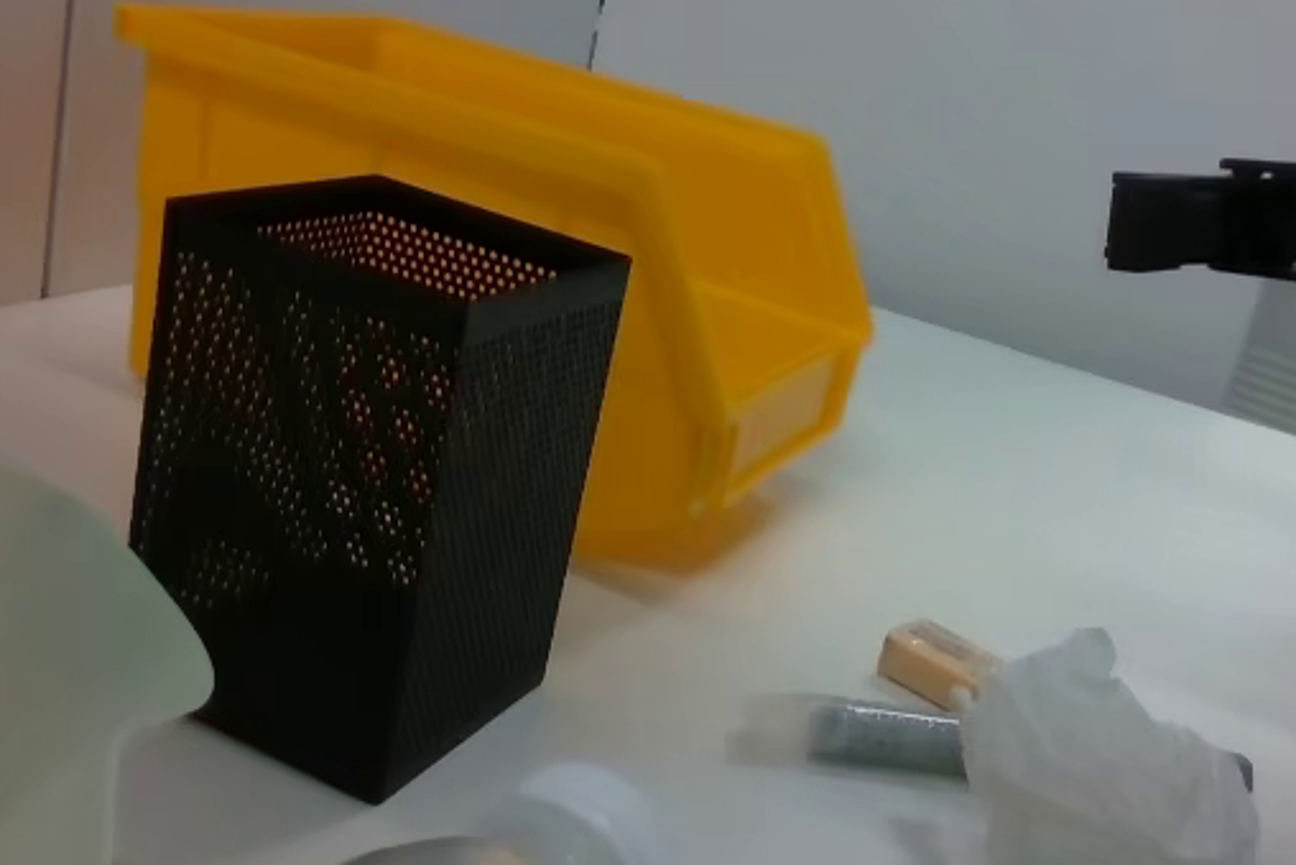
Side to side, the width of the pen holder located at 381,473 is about 9.7 centimetres.
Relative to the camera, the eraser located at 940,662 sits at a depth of 40.9 centimetres.
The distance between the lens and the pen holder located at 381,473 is 30.2 centimetres.
